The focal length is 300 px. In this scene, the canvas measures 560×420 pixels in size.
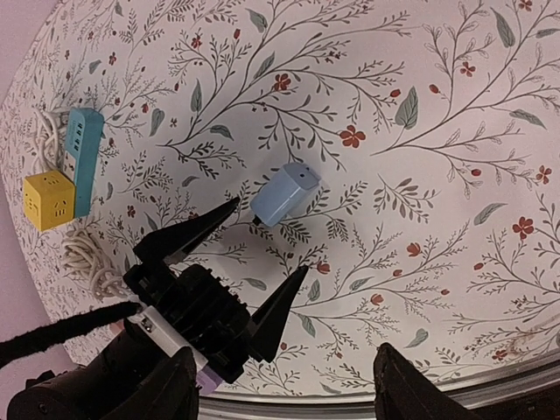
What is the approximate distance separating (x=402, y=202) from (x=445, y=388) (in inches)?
8.14

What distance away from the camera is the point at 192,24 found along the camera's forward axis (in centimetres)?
25.6

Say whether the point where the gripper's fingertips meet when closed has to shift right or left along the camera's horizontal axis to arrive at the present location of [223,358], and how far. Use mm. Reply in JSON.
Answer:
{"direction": "left", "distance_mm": 38}

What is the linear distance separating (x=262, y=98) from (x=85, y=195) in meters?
0.299

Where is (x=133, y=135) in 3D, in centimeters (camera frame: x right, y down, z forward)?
(-17.4, -8.6, 31.6)

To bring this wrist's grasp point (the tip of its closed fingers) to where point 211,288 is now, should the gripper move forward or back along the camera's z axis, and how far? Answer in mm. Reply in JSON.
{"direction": "forward", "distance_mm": 21}

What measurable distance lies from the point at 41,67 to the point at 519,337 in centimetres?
79.4

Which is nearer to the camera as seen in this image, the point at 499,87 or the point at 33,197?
the point at 499,87

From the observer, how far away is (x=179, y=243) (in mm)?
190

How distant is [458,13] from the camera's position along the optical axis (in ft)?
0.557

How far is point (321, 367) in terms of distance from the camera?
288 mm

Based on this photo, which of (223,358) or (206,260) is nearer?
(223,358)

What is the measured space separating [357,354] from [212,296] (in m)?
0.217

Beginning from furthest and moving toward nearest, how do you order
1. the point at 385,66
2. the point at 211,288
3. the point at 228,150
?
1. the point at 228,150
2. the point at 385,66
3. the point at 211,288

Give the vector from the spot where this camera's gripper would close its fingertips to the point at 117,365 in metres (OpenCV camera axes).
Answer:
(-0.109, 0.051, 0.065)

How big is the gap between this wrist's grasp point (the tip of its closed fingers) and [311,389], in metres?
0.263

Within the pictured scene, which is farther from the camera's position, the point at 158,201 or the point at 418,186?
the point at 158,201

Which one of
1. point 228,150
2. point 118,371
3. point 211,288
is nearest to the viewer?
point 211,288

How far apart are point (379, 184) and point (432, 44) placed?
0.397ft

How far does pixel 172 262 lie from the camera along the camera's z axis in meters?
0.205

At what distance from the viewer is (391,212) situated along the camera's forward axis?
0.749ft

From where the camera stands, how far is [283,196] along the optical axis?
21.5 cm

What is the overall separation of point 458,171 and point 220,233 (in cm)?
22.4

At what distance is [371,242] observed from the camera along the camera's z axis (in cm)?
24.0

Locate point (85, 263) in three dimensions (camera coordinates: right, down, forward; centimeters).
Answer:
(-28.3, 8.0, 36.3)

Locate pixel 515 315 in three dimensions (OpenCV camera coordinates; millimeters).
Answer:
(211, 96, 199)

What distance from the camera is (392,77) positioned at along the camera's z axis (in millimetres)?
204
